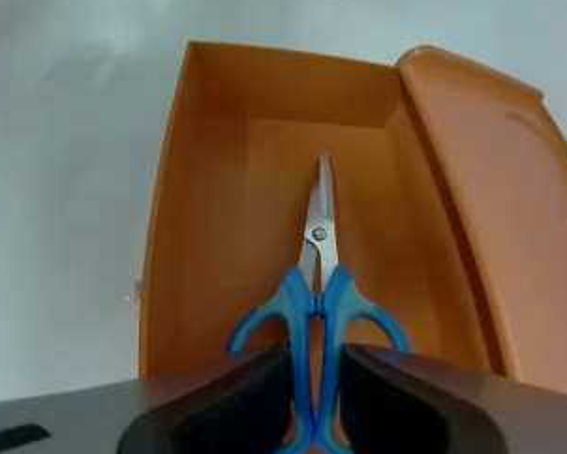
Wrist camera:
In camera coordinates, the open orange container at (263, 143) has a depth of 173 millimeters.
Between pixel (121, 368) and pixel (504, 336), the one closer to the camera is pixel (504, 336).
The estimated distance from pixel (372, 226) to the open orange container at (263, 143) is 85 millimeters.
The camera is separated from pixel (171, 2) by 259 millimeters.
